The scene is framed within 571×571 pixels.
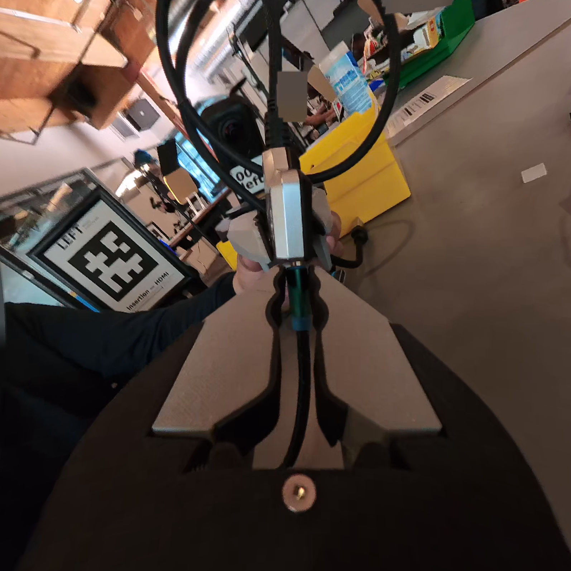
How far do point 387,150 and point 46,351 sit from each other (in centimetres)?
52.5

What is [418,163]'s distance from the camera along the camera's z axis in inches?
16.85

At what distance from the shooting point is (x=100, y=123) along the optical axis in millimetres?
4975

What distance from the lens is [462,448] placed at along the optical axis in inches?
2.28

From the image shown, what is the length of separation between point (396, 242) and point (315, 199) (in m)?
0.165

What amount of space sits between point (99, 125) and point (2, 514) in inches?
241.90

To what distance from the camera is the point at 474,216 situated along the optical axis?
0.253m

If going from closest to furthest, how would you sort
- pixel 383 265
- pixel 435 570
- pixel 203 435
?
pixel 435 570 → pixel 203 435 → pixel 383 265

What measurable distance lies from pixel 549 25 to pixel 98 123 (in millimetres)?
6123

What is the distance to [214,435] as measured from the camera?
6.3cm

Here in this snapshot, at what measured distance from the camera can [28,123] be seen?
3.956m

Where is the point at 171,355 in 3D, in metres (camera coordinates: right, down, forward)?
(-0.032, 0.020, 0.083)

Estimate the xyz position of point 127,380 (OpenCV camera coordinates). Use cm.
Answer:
(-25.2, 15.2, 47.1)

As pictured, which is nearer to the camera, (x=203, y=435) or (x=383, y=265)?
(x=203, y=435)

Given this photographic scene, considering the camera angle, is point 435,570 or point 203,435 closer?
point 435,570

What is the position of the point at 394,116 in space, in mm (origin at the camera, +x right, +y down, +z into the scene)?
(280, -429, 734)

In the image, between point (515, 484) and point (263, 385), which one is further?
point (263, 385)

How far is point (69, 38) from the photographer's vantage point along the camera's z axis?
141.86 inches

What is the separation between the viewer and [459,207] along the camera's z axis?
27.9 cm

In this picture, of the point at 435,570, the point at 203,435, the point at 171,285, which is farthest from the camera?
the point at 171,285

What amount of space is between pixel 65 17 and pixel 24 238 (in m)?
2.719

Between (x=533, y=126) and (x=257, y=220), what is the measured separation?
317mm

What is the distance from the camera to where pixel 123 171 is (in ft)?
16.786
